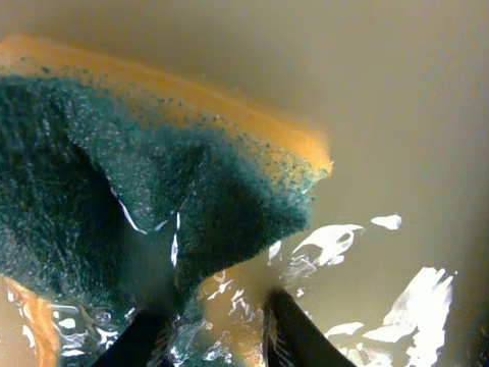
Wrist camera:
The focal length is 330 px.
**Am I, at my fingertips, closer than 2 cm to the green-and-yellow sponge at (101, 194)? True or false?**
False.

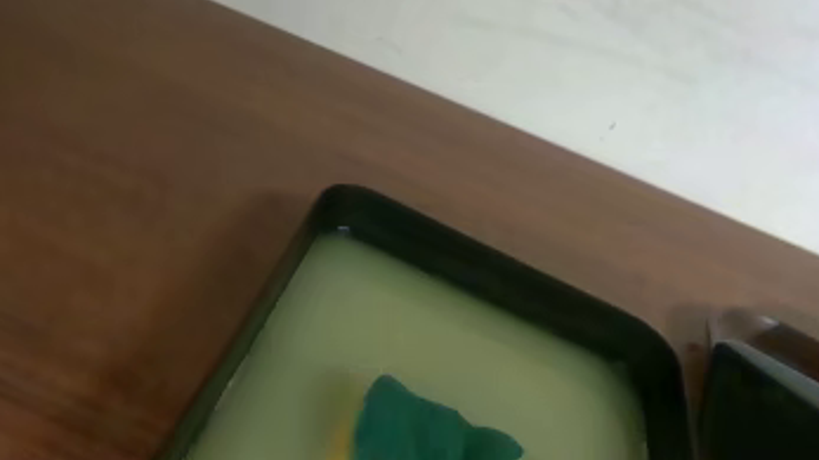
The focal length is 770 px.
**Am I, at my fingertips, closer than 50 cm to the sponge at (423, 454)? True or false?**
True.

